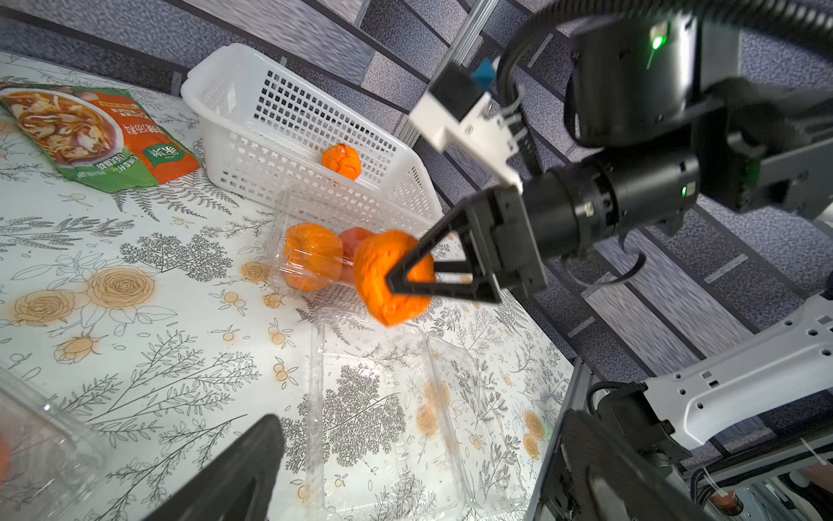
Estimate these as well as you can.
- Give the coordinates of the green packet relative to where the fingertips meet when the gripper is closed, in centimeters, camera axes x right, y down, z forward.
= (-32.7, -16.1, 20.8)
